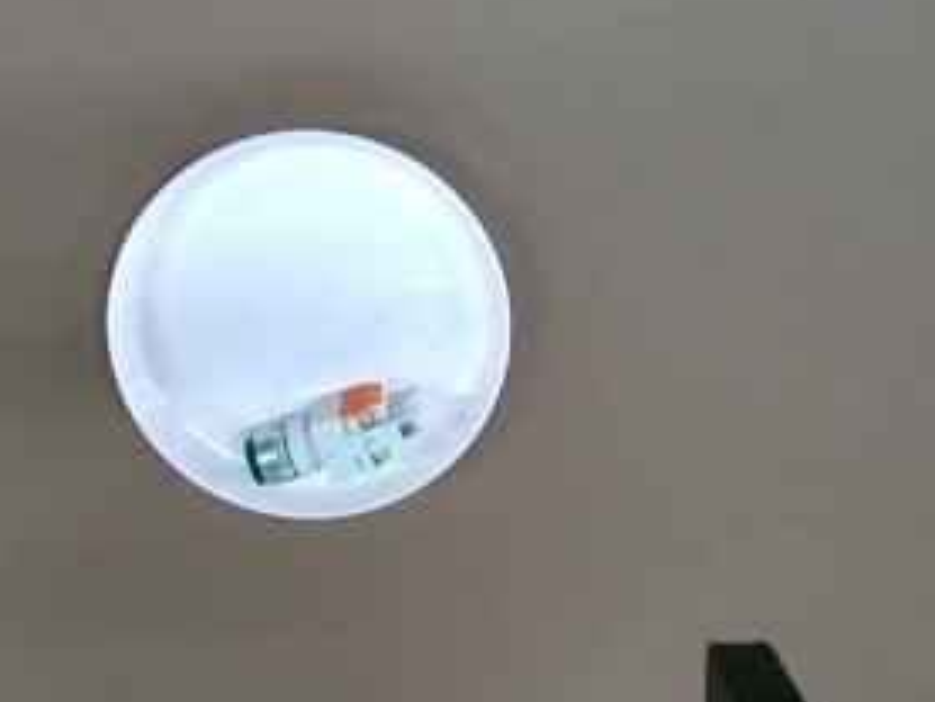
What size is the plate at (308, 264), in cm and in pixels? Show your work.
Actual size ≈ 18.3 cm
Edges: (109, 325), (508, 325)
Size in the image = 508 - 109 = 399 px
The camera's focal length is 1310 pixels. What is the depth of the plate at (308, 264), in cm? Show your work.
Distance from the camera = focal length * actual size / size in the image = 1310 * 18.3 / 399 = 60.1 cm
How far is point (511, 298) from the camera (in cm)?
61.0
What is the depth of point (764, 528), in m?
0.630
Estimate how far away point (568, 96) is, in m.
0.592
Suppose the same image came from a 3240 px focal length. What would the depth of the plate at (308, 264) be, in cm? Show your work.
Distance from the camera = focal length * actual size / size in the image = 3240 * 18.3 / 399 = 148.6 cm
